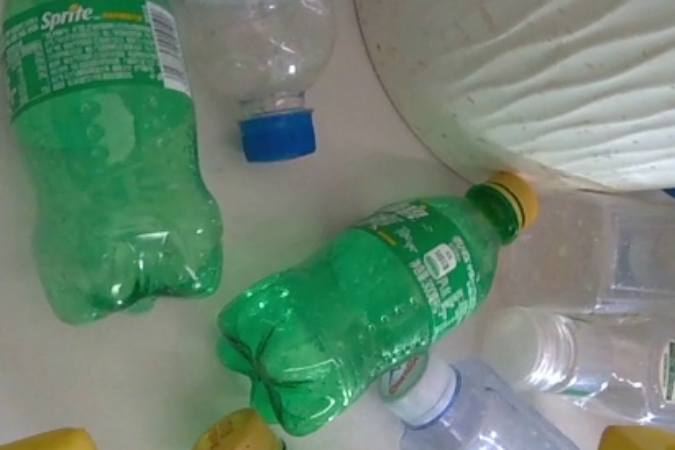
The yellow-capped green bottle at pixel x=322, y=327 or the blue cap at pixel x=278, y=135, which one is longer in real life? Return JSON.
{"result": "yellow-capped green bottle"}
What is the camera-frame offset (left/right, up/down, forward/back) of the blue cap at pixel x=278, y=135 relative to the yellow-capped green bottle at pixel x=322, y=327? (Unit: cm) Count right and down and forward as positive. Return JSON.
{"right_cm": -1.8, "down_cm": -7.2, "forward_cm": 2.6}
